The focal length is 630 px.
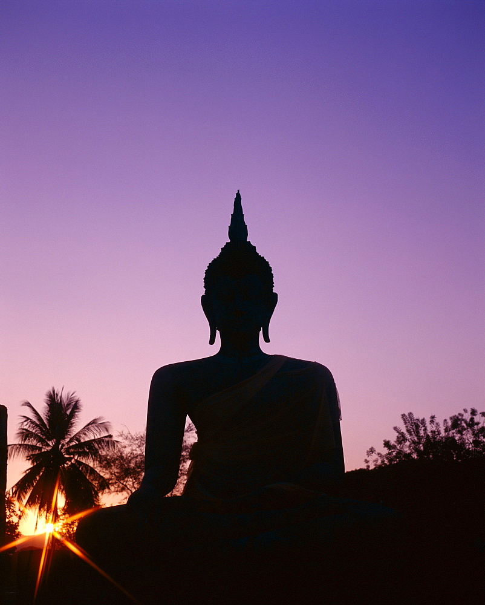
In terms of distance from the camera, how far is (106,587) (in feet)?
14.2

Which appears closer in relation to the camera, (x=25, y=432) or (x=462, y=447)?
(x=462, y=447)

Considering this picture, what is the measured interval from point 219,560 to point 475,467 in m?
8.28

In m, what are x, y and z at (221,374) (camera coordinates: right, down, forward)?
(-0.19, 0.65, 5.67)

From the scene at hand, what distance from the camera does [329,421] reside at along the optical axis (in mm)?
5414

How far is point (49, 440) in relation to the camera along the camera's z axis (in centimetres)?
2453

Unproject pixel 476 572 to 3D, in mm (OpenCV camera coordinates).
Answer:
(2153, 2487, 5824)

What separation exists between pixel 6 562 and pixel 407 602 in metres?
4.70

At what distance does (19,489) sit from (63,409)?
3407 mm

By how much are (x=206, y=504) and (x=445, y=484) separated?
722 cm

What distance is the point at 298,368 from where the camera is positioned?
5.76 metres

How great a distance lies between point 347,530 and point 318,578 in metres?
0.35

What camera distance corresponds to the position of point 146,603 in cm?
421

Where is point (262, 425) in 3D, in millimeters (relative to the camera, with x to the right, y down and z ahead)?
(172, 1041, 5375)

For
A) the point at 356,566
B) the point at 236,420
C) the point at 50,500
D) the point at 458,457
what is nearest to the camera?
the point at 356,566

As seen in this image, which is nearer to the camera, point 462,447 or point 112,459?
point 462,447

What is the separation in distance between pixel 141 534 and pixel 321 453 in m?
1.65

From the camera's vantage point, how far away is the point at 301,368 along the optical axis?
5.75 m

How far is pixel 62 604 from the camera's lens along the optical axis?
427cm

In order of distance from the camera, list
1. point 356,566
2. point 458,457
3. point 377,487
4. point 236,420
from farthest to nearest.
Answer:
point 458,457, point 377,487, point 236,420, point 356,566

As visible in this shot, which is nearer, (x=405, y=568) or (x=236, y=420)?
(x=405, y=568)

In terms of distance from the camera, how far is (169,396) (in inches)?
220

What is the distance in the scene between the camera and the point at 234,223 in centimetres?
638
